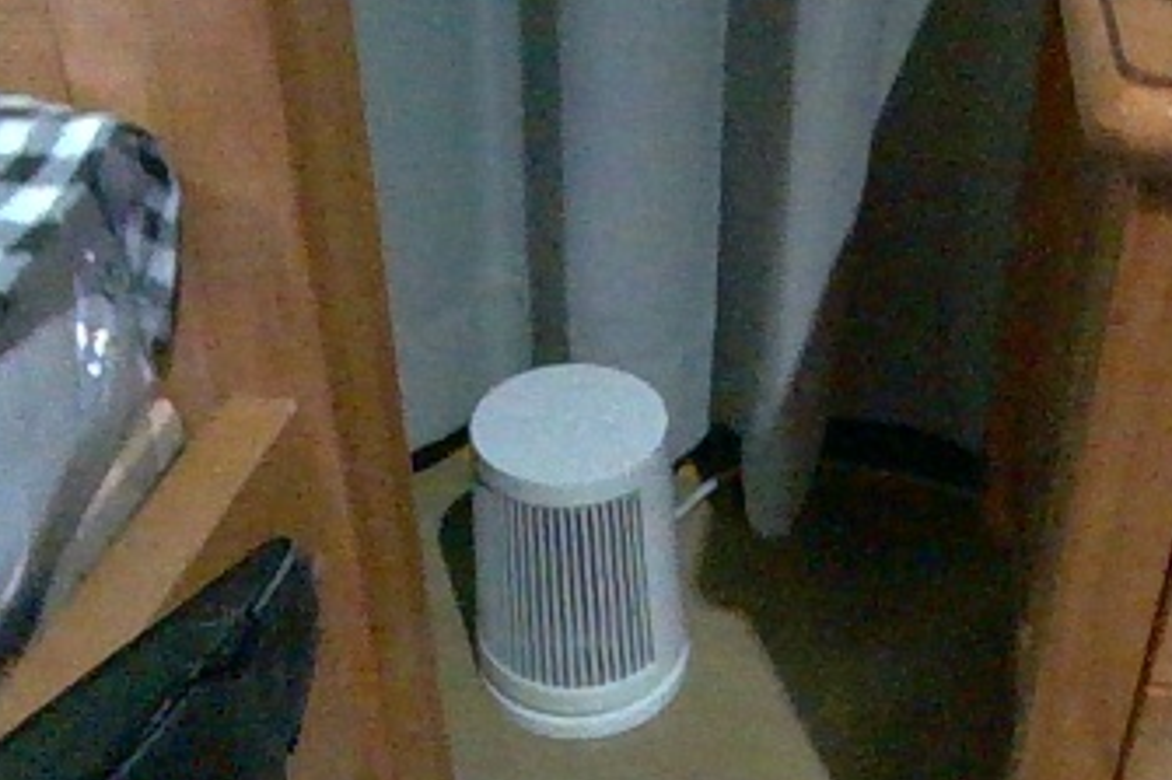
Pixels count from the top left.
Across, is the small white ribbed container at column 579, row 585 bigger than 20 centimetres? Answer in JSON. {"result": false}
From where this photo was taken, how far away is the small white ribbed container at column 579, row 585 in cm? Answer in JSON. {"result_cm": 77.5}
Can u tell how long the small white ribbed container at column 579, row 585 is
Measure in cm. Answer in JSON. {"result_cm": 21.9}
